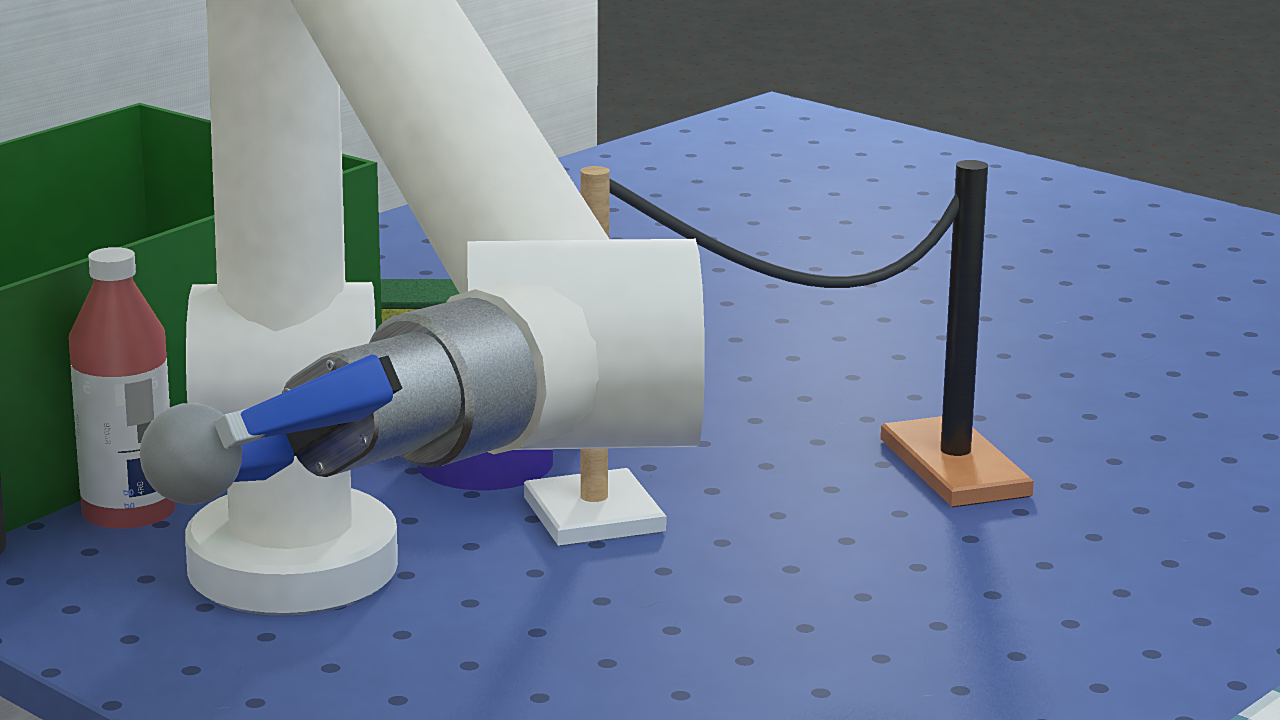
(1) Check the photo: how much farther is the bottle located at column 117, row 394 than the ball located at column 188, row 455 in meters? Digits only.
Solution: 0.65
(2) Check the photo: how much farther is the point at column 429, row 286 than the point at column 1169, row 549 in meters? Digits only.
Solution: 0.35
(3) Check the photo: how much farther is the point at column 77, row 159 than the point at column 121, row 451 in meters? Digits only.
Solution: 0.33
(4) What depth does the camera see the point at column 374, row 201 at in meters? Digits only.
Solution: 2.01
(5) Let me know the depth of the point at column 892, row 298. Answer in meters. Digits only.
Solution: 2.23
